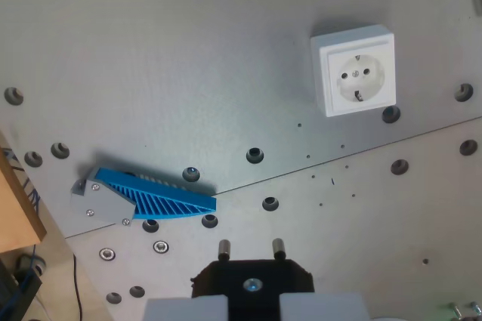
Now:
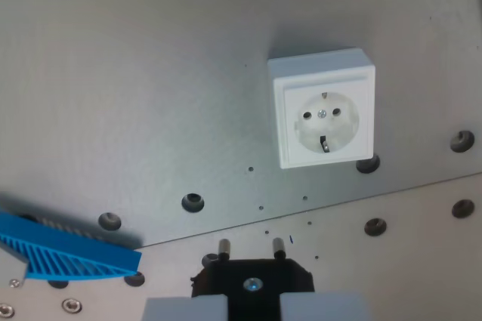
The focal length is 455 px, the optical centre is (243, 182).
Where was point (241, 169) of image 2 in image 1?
[291, 125]
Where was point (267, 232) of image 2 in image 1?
[313, 176]
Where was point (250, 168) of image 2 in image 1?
[299, 124]
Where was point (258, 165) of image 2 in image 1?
[305, 120]
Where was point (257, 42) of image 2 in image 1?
[302, 25]
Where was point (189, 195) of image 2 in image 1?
[251, 150]
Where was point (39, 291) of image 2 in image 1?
[136, 235]
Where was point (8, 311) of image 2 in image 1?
[110, 254]
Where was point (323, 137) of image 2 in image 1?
[357, 92]
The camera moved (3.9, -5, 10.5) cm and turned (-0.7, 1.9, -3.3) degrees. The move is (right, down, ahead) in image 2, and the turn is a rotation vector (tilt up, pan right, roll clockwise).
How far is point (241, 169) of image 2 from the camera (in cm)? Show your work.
In image 1: (291, 125)
Lens distortion: small
With the camera's turn undone = (291, 125) rotated by (0.7, -1.9, 3.3) degrees = (279, 122)
Parallax in y = 122 − 169 = -47 px
Pixels from centre = 122 − 182 = -60 px
Depth = (focal length × move down − pixels from centre × move ahead) / parallax = (455 × (-5) − (-60) × 10.5) / (-47) = (-2275 − (-630)) / (-47) = -1645 / (-47) = 35.0 cm
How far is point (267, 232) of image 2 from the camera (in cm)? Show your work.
In image 1: (313, 176)
Lens distortion: small
With the camera's turn undone = (313, 176) rotated by (0.7, -1.9, 3.3) degrees = (298, 174)
Parallax in y = 174 − 232 = -58 px
Pixels from centre = 174 − 182 = -8 px
Depth = (focal length × move down − pixels from centre × move ahead) / parallax = (455 × (-5) − (-8) × 10.5) / (-58) = (-2275 − (-84)) / (-58) = -2191 / (-58) = 37.8 cm
